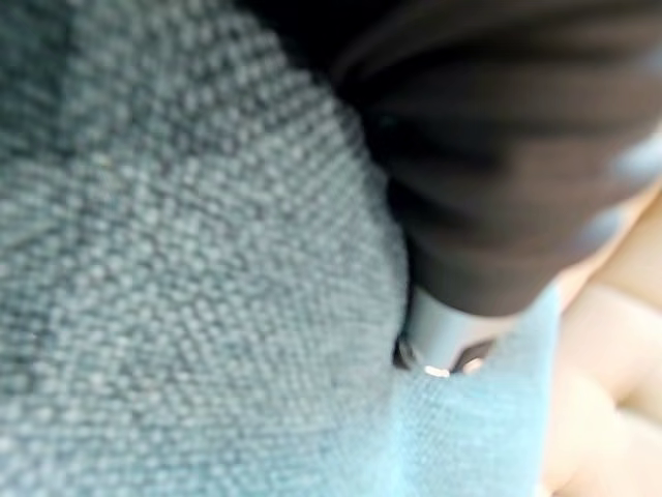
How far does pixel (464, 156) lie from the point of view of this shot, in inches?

Approximately 2.3 inches

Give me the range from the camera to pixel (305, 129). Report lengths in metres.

Approximately 0.067 metres

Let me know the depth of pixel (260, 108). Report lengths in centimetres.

Approximately 6.1 centimetres

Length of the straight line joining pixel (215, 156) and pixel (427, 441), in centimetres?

Approximately 10.1 centimetres

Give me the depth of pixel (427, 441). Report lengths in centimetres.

Approximately 10.4 centimetres

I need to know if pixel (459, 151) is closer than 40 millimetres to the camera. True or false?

False

